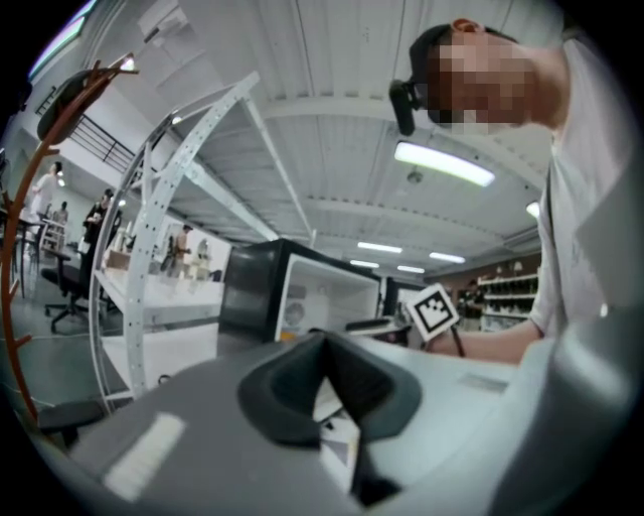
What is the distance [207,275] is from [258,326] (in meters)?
4.023

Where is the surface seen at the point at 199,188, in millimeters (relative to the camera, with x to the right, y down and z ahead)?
(-396, -222, 382)

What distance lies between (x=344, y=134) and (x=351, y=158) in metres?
0.387

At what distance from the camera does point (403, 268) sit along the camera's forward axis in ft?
18.032

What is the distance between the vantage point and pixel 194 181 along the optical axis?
13.51 inches

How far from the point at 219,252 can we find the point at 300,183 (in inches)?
107.28

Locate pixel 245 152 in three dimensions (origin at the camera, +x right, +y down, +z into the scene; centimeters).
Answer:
(-46.0, -62.0, 72.7)

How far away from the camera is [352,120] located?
1271 millimetres

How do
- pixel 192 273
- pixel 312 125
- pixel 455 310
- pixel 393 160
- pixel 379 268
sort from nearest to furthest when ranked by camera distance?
pixel 455 310, pixel 312 125, pixel 393 160, pixel 192 273, pixel 379 268

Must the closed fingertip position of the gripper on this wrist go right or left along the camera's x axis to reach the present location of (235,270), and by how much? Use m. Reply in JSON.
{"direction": "left", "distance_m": 0.243}

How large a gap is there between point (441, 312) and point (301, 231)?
1.847 metres

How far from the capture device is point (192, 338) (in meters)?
0.796

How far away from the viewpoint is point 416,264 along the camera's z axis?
5.313 meters

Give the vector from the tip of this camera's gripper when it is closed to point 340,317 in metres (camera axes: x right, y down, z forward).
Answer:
(0.059, 0.182, 0.461)

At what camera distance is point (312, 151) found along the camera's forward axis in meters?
1.801

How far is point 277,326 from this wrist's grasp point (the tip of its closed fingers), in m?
0.153

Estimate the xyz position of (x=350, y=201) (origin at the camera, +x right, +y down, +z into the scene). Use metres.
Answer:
(0.531, -1.118, 2.837)

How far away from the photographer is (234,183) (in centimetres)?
106.6

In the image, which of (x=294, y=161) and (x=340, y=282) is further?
(x=294, y=161)

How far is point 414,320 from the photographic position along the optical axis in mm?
204

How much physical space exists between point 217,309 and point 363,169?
2316mm

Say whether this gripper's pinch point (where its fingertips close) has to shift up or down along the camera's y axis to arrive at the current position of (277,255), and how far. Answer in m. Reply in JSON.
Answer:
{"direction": "up", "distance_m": 0.058}

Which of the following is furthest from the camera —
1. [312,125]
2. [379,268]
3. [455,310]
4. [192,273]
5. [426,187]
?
[379,268]

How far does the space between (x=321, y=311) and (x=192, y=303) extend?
0.475 meters

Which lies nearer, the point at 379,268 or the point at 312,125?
the point at 312,125

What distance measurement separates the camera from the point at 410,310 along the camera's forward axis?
0.207 meters
